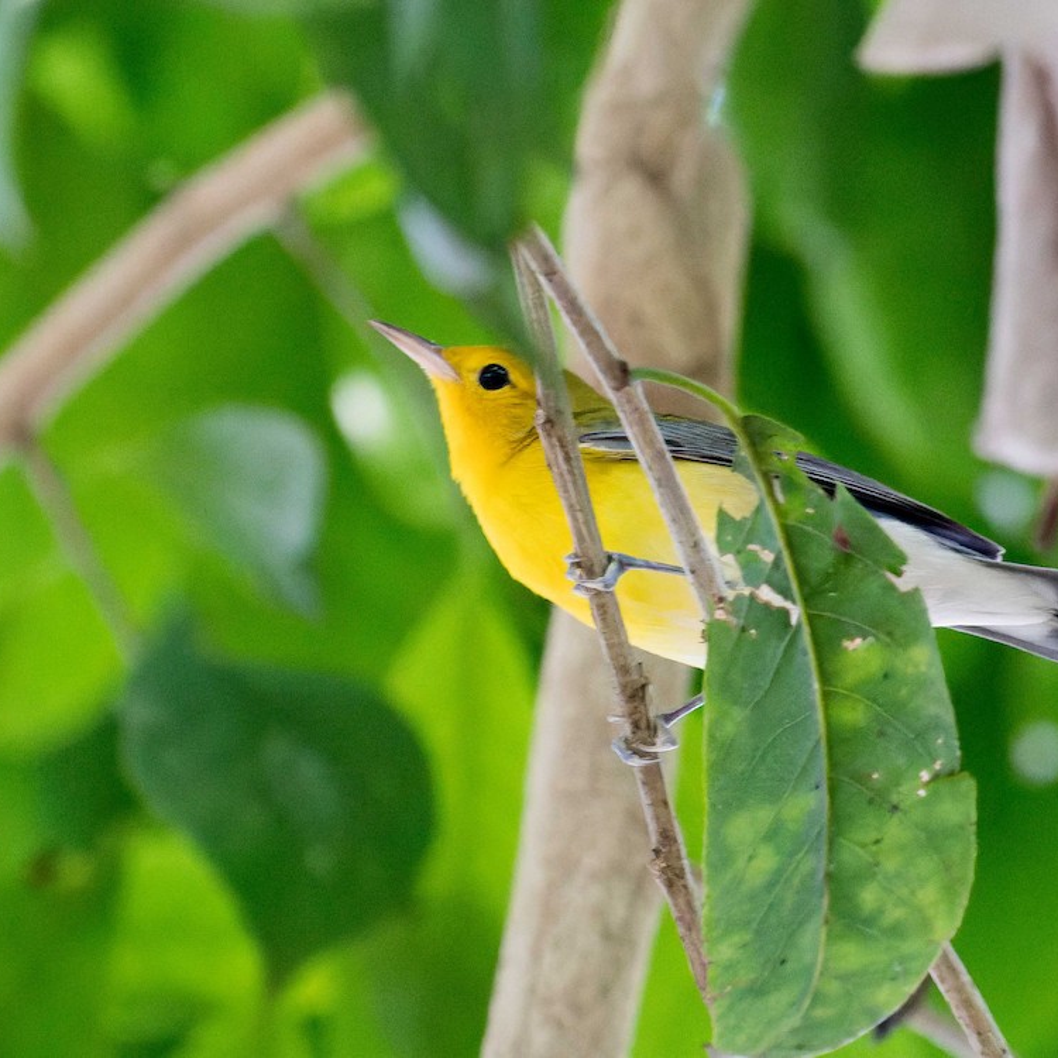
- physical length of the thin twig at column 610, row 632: 5 in
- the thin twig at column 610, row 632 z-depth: 15 in
